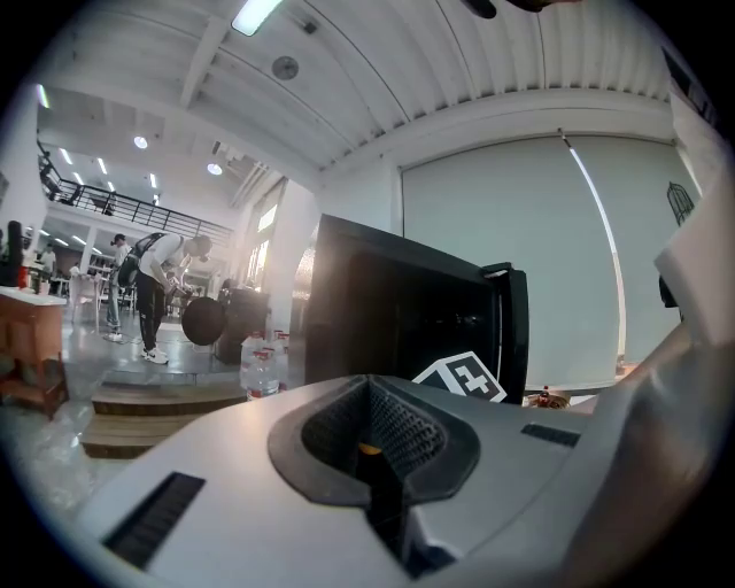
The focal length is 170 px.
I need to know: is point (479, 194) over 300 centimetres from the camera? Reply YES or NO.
NO
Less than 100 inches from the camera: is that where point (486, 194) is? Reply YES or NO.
YES
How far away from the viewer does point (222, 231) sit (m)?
4.500
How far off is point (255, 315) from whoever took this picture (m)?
1.951
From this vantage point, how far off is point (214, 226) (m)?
4.290
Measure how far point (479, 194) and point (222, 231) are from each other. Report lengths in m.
6.655
